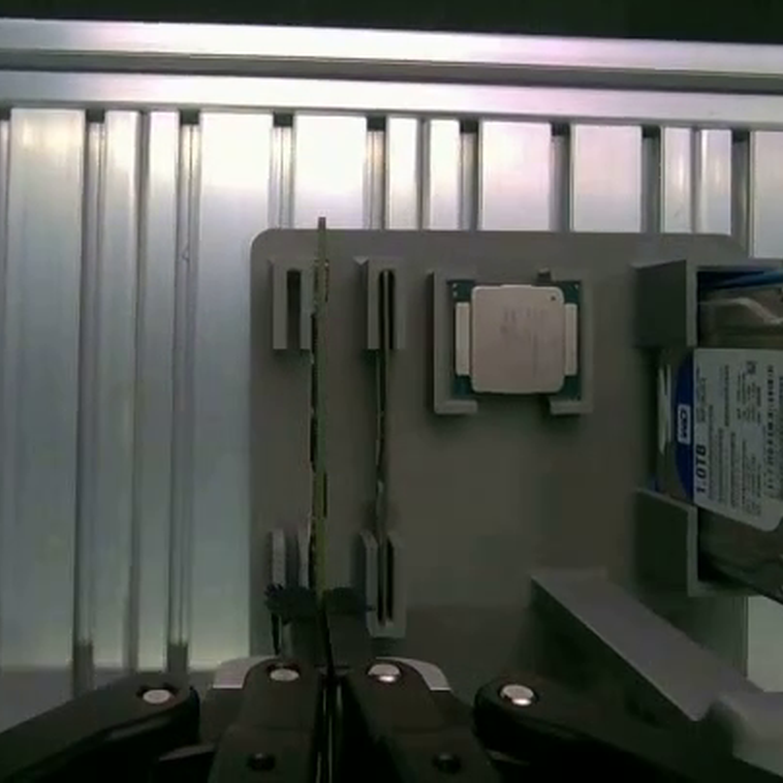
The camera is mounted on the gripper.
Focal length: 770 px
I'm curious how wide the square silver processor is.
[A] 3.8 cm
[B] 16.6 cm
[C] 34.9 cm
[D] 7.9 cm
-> [A] 3.8 cm
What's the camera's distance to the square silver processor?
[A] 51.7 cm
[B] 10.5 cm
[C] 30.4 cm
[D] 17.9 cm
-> [C] 30.4 cm
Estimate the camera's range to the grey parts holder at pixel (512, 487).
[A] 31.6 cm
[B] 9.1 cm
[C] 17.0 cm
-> [A] 31.6 cm
